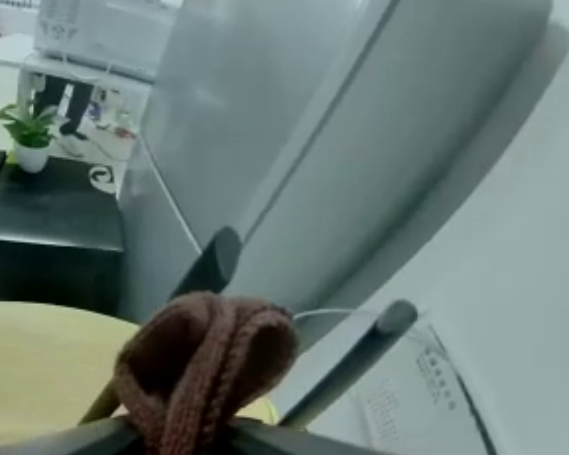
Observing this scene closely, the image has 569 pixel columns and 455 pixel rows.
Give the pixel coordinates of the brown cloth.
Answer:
(191, 363)

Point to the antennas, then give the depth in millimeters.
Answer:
[343,367], 99 millimeters

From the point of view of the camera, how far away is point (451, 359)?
1.439 feet

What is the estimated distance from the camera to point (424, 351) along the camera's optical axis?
475 millimetres

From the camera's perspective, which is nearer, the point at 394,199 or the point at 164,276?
the point at 164,276

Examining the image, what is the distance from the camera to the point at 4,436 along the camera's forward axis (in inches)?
4.54

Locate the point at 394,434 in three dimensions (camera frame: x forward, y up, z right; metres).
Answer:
(0.448, -0.336, 0.210)

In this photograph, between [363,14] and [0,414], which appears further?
[363,14]

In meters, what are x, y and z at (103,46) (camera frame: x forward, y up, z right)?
(0.700, 0.558, -0.483)

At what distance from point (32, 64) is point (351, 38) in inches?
31.80

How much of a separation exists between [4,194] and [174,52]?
54.4 centimetres

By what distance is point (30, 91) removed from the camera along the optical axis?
73.8cm

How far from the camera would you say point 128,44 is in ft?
2.404

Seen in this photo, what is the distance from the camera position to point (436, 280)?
502mm

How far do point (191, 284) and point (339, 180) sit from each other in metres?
0.425

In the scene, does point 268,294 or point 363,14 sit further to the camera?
point 268,294

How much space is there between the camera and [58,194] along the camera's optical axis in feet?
2.062

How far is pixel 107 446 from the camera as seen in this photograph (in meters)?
0.056

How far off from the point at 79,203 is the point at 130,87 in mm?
396
